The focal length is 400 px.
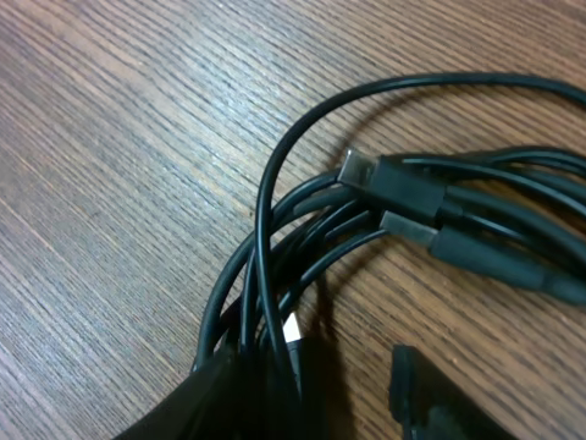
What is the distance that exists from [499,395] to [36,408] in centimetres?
13.0

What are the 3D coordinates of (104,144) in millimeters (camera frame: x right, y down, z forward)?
(-61, -24, 133)

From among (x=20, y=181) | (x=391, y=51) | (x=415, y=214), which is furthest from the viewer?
(x=20, y=181)

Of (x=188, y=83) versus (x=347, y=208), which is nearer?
(x=347, y=208)

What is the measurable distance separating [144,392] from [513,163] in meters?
0.118

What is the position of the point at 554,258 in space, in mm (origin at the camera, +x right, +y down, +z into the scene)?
(62, 9, 90)

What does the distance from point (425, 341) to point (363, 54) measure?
8.4 cm

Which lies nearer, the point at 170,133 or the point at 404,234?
the point at 404,234

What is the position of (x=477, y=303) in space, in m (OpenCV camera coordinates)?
(0.047, 0.021, 0.097)

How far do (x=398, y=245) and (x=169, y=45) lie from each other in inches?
3.91

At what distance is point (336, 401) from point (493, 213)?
6.2cm

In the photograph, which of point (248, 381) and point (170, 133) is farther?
point (170, 133)

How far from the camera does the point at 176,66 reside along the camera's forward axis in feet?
0.433

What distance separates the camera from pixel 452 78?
107 mm

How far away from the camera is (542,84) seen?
0.330 feet

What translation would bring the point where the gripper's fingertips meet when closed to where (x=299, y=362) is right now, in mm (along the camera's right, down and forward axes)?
(-5, 1, 4)

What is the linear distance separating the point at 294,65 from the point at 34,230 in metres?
0.099

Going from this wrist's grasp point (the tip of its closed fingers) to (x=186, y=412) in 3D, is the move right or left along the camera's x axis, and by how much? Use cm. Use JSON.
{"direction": "left", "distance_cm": 2.3}

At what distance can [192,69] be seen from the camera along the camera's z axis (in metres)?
0.130

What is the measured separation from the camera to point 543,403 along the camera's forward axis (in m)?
0.090

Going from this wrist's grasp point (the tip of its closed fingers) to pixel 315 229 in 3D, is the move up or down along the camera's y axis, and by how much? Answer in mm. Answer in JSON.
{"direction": "up", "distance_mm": 32}

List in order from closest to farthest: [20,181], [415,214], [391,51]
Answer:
[415,214]
[391,51]
[20,181]

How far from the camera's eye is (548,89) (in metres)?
0.100

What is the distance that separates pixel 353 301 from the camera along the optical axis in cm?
10.5

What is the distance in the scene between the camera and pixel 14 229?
136 millimetres

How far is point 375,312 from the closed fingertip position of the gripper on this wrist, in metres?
0.020

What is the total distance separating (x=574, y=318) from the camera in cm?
9.1
